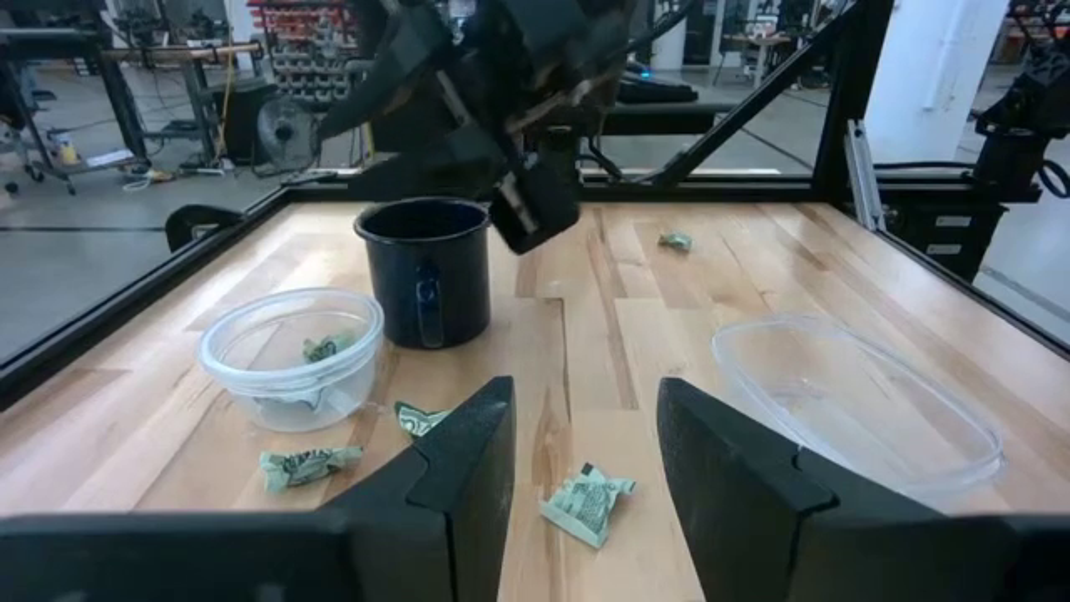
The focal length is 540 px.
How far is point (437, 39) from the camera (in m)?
0.27
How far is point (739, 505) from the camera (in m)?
0.07
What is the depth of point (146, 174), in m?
3.30
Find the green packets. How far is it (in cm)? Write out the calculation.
Pixel: (585, 504)
Edges: (567, 532), (601, 471)
Apparent span = sqrt((601 - 567)^2 + (532 - 471)^2) = 70 px
True span ≈ 3.8 cm
Depth = focal length * true span / apparent span = 540 * 3.8 / 70 = 29.3 cm
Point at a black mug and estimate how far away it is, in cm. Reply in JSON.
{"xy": [427, 270], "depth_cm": 38.9}
